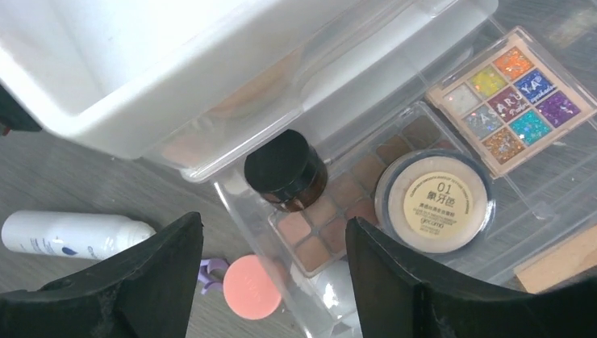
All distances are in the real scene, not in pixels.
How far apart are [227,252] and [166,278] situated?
0.23 metres

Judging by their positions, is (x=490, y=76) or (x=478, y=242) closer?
(x=478, y=242)

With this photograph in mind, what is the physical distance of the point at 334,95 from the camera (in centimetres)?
19.2

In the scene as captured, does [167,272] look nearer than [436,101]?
Yes

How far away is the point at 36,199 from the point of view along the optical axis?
0.37 m

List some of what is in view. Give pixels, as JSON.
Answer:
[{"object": "pulled-out clear drawer", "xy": [563, 202]}]

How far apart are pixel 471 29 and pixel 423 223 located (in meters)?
0.14

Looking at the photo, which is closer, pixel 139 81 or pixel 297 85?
pixel 139 81

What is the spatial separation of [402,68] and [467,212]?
0.11m

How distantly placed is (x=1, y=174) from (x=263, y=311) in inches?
13.88

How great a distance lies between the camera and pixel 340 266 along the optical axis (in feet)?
0.78

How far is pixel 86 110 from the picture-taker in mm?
106

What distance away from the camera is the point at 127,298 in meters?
0.07

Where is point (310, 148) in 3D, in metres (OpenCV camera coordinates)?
(0.007, -0.013, 0.214)

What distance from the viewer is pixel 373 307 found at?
0.352ft

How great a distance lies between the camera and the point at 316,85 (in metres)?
0.19

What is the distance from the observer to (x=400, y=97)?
24.4 centimetres

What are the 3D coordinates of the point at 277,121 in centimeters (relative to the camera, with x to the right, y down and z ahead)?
(-1.2, -2.6, 19.0)
